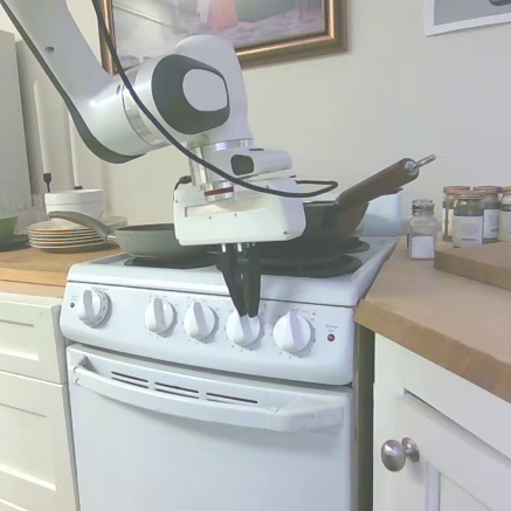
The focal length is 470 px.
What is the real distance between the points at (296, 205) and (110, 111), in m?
0.23
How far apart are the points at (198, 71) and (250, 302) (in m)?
0.29
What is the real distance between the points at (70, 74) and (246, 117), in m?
0.21
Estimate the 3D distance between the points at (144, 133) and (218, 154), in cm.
9.4
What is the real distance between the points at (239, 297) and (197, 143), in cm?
20.4
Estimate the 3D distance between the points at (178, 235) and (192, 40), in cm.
25.7
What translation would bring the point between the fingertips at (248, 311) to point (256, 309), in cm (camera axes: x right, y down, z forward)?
1.0, -0.4, -0.3
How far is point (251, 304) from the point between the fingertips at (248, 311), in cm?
1.6
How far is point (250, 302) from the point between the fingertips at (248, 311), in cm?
2.0
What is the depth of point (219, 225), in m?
0.60
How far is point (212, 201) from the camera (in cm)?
60.3
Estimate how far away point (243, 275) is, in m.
0.59
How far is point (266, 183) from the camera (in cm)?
52.4
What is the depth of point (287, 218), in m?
0.52
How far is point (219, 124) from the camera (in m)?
0.53
